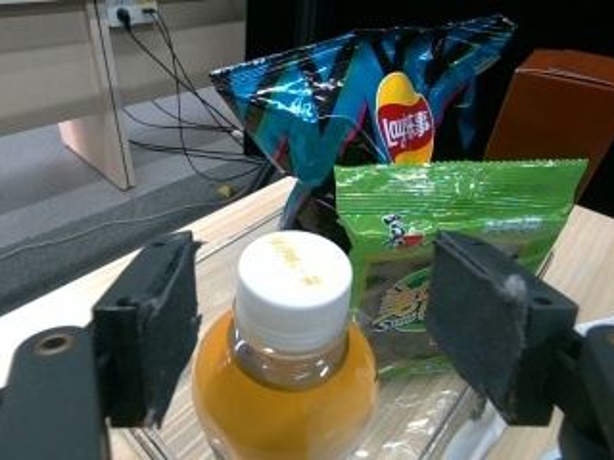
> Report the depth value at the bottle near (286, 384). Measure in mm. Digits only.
111
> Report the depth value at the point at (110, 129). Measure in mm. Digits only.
1439
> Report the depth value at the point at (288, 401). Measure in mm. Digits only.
111
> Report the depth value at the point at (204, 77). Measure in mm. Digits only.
1606
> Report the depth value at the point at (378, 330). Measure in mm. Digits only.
234
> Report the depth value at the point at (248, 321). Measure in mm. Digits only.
105
